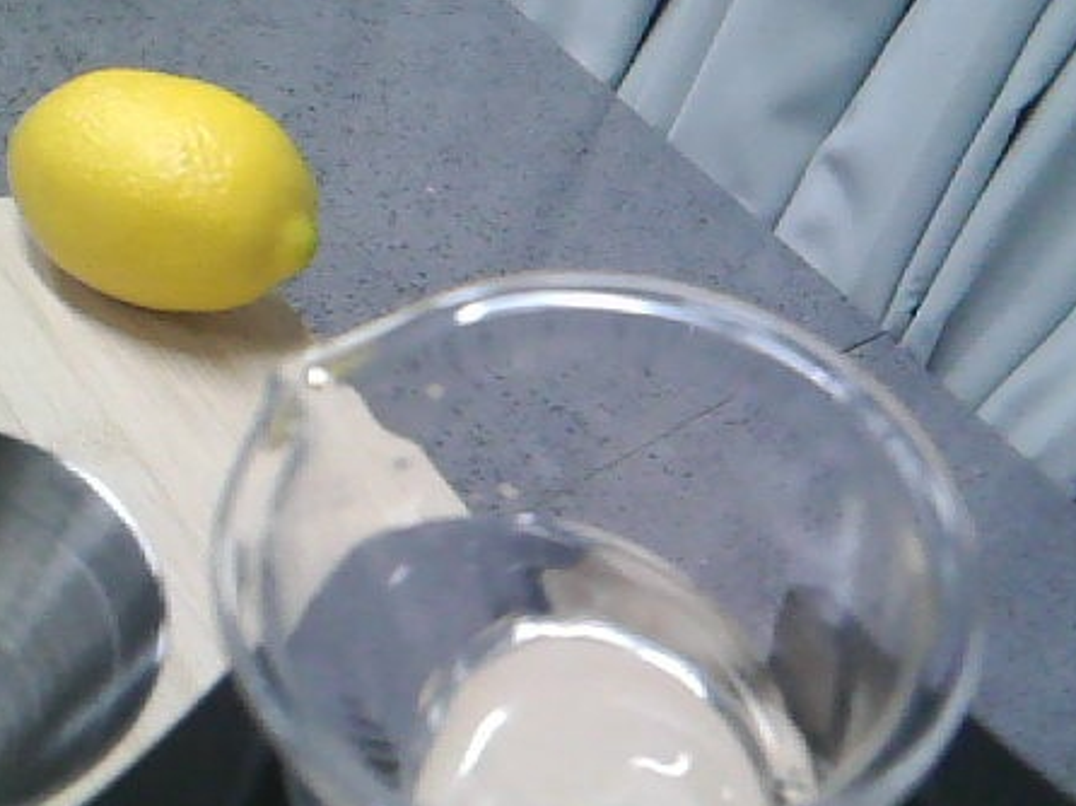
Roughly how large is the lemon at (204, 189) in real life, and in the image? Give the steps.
Physical size ≈ 8.0 cm
Endpoints: (13, 189), (317, 189)
Apparent size = 317 - 13 = 304 px
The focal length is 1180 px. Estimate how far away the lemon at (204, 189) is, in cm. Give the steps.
Distance = focal length × physical size / apparent size = 1180 × 8.0 / 304 = 31.1 cm
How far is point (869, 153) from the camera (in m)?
0.590
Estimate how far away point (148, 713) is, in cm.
26.1
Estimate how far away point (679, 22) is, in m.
0.641
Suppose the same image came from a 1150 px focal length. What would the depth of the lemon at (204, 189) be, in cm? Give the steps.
Distance = focal length × physical size / apparent size = 1150 × 8.0 / 304 = 30.3 cm
